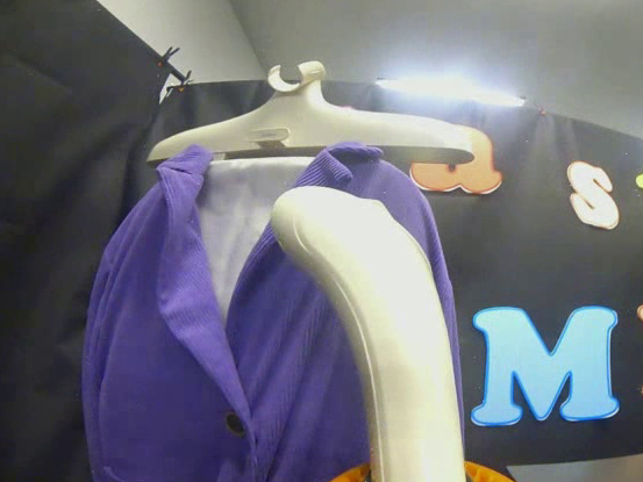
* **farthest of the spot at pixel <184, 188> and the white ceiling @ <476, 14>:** the white ceiling @ <476, 14>
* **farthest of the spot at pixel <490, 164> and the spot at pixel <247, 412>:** the spot at pixel <490, 164>
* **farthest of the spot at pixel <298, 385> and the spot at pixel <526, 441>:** the spot at pixel <526, 441>
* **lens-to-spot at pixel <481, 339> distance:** 700 millimetres
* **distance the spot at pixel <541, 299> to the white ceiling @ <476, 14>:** 2140 millimetres
